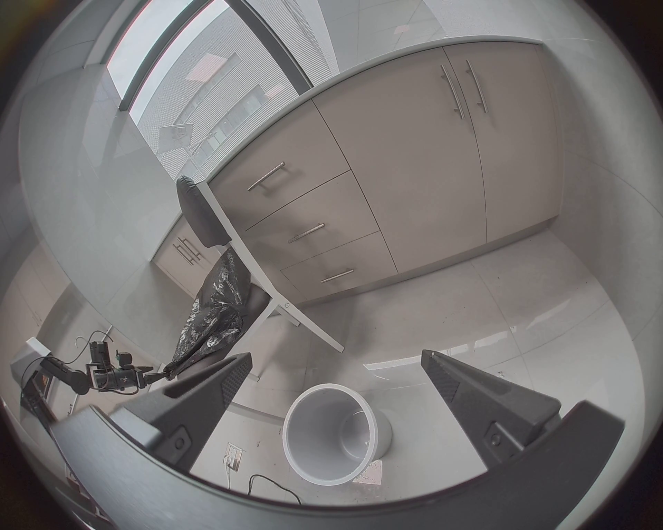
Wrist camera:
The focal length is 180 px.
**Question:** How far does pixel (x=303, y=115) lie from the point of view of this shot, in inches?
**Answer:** Depth: 14.8in.

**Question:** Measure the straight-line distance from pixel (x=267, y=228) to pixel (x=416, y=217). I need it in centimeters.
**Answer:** The distance is about 51.6cm.

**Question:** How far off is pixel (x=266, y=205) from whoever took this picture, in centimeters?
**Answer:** It's roughly 56.0cm from the lens.

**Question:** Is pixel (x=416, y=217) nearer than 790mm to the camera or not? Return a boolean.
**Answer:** True

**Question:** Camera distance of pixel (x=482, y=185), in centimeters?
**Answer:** 42.5cm, roughly.

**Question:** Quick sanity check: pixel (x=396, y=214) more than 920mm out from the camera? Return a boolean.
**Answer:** False

